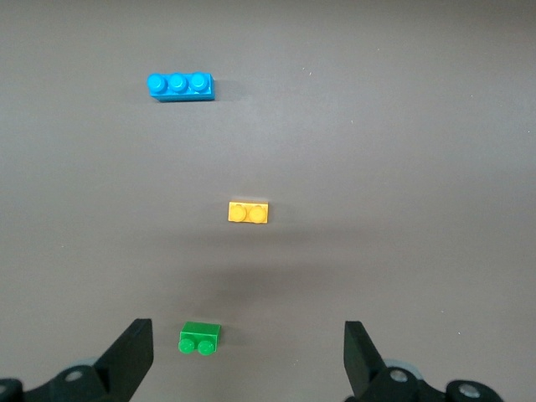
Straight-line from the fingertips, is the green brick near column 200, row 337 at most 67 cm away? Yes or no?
Yes
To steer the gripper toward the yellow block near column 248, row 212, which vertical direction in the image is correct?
Up
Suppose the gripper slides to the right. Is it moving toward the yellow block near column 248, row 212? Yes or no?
No
